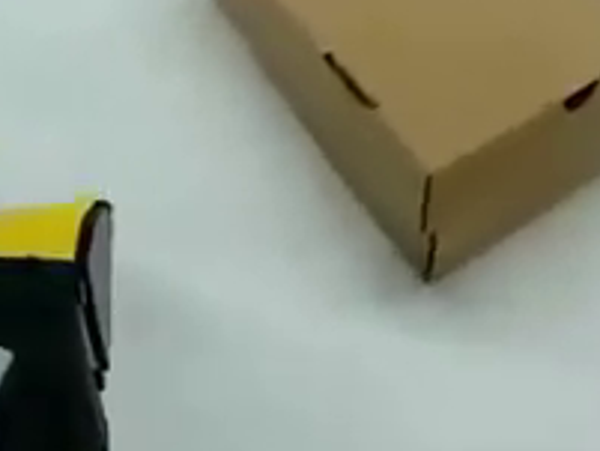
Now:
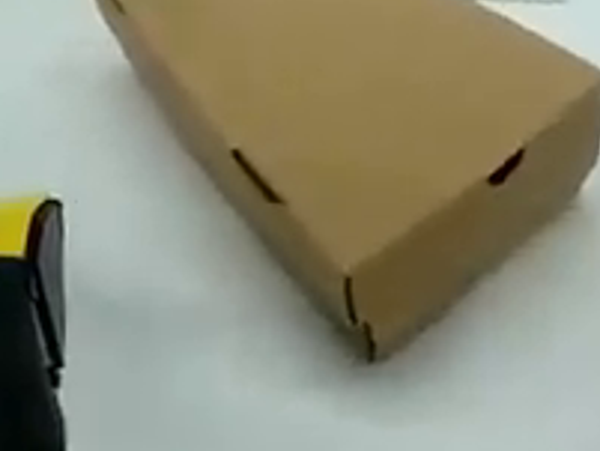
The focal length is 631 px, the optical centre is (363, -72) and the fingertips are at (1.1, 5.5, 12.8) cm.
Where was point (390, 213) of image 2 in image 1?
[471, 128]
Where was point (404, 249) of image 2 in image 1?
[482, 158]
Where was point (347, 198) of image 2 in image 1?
[432, 109]
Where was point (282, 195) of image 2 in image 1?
[372, 98]
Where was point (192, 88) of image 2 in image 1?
out of view
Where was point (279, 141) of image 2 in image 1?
[368, 54]
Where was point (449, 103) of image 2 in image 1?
[532, 33]
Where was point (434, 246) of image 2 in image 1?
[509, 162]
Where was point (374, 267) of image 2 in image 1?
[456, 171]
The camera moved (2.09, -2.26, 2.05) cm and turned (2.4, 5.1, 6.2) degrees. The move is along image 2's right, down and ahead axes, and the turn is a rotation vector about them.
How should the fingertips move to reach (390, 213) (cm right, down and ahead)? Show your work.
Match in image 1: (471, 128)
Lens distortion: too large to triangulate
Depth by eye ≈ 21.5 cm
Right of the camera ≈ 1.0 cm
Down from the camera ≈ 10.5 cm
Offset = (right, down, depth) - fingertips = (1.0, 10.5, 21.5) - (1.1, 5.5, 12.8) = (-0.1, 5.0, 8.7) cm
If I closed now, would that point be between the fingertips? no
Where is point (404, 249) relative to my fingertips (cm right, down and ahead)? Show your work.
Match in image 1: (482, 158)
Lens distortion: too large to triangulate
Depth by eye ≈ 20.8 cm
Right of the camera ≈ 1.5 cm
Down from the camera ≈ 11.7 cm
Offset = (right, down, depth) - fingertips = (1.5, 11.7, 20.8) - (1.1, 5.5, 12.8) = (0.4, 6.2, 8.0) cm
If I closed now, would that point be between the fingertips? no
